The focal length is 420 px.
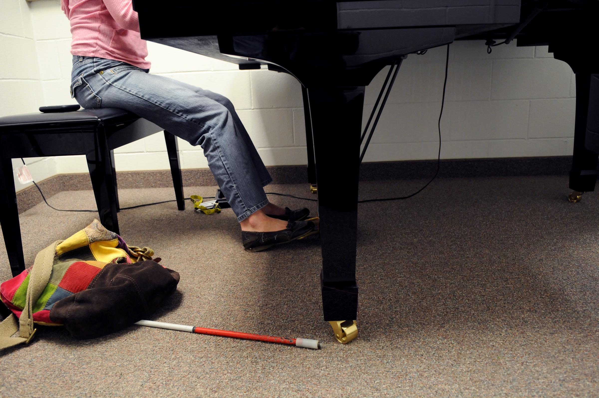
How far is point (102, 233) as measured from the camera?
3.44 feet

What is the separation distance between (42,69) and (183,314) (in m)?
1.67

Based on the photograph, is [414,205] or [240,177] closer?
[240,177]

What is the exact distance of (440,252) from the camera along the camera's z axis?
3.98 feet

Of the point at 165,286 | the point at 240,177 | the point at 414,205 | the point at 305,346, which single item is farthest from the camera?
the point at 414,205

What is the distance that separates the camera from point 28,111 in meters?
1.90

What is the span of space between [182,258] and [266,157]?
0.92 metres

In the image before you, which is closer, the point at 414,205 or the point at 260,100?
the point at 414,205

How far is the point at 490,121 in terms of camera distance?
6.64ft

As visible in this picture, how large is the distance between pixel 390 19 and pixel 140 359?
29.3 inches

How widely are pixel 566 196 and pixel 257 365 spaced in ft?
4.93

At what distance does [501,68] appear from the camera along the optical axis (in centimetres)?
196

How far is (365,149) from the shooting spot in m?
1.33

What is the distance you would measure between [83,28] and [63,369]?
100cm

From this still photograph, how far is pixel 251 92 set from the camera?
201 centimetres

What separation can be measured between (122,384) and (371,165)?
156 cm

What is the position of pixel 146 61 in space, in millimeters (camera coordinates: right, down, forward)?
(-545, -492, 1506)

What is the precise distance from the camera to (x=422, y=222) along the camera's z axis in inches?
57.5

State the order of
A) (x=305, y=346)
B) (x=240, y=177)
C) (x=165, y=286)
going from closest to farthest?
(x=305, y=346) → (x=165, y=286) → (x=240, y=177)

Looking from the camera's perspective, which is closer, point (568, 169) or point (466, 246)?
point (466, 246)

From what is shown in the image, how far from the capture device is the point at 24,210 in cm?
183

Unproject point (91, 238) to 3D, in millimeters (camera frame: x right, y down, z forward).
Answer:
(-507, 95, 1030)

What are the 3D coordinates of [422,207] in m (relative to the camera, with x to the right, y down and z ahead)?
(0.48, 0.03, 1.63)
